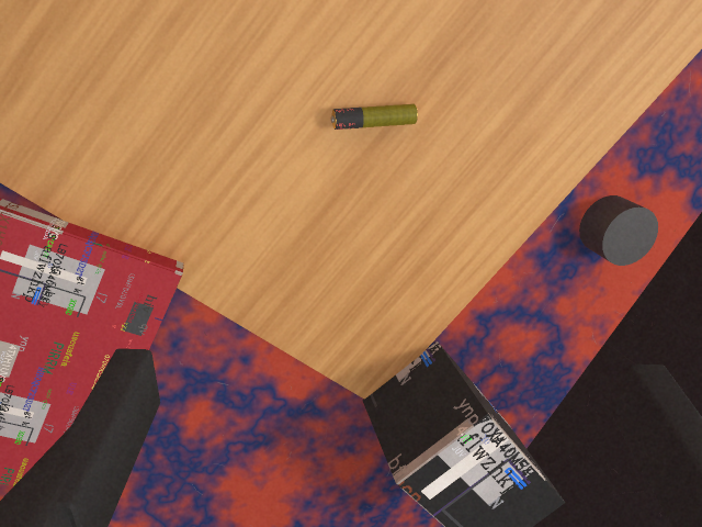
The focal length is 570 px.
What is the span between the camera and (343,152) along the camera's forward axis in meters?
0.310

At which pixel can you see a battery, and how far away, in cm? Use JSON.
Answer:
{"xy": [374, 116], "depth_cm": 29.5}

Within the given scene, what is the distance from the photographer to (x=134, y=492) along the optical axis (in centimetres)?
37.0

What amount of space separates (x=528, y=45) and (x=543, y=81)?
0.023 meters

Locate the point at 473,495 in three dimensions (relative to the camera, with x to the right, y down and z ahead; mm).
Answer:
(71, 134, 332)

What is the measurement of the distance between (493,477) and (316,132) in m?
0.218

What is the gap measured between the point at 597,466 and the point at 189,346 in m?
0.563

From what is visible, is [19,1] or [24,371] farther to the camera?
[24,371]

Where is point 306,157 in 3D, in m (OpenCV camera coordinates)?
(-0.024, -0.057, 0.306)

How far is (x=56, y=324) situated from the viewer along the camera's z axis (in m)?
0.297

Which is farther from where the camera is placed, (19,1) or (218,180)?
(218,180)

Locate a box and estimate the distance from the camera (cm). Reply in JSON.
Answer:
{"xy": [456, 448], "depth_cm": 31.4}

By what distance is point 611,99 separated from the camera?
0.334 metres

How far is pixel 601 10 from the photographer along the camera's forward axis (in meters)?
0.311

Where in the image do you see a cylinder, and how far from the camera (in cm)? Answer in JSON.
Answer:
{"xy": [619, 230], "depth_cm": 34.5}

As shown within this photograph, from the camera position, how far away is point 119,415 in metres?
0.101

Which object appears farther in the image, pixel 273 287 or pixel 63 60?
pixel 273 287

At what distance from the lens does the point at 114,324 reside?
0.999 ft

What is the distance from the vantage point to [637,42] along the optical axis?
32.4cm

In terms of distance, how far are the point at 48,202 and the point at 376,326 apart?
19.5cm
